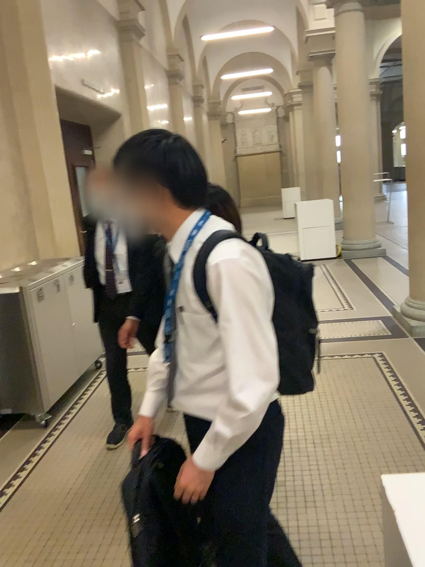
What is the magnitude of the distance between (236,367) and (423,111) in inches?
151

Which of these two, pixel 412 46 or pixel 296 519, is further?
pixel 412 46

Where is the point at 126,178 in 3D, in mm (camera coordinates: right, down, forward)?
(-225, -275, 1335)

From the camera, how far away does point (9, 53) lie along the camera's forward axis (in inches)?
174

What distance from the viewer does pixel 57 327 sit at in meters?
3.75

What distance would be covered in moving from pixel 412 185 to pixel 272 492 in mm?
3033

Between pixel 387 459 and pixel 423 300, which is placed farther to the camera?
pixel 423 300

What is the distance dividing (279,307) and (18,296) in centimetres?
253

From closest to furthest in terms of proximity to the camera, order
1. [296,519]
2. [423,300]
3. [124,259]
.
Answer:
[296,519]
[124,259]
[423,300]

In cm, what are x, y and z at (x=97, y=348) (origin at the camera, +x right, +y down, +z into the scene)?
(-98, 56, 440)

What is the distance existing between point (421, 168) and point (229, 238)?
3640 millimetres

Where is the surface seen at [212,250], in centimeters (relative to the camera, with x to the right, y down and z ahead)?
(0, -8, 122)

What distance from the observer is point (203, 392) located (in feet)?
4.57

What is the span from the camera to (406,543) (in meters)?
0.78

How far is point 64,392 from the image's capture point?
397 cm

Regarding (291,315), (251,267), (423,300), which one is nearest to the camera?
(251,267)

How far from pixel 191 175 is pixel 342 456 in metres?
2.07

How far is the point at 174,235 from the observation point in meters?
1.37

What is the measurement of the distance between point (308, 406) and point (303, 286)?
7.30ft

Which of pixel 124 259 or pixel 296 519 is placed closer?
pixel 296 519

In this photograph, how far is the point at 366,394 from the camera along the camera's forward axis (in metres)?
3.51

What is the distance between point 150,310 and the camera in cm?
319

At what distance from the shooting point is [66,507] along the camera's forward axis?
103 inches
